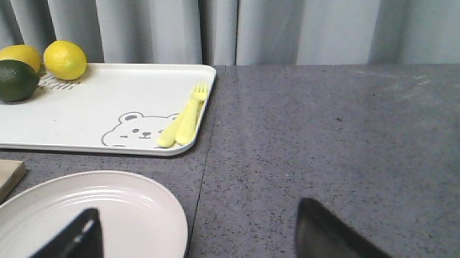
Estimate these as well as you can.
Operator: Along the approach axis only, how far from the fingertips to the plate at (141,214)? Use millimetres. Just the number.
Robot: 256
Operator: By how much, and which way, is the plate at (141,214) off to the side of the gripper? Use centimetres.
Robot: left: 5.9
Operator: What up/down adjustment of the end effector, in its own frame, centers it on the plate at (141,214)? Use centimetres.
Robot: down: 16.2
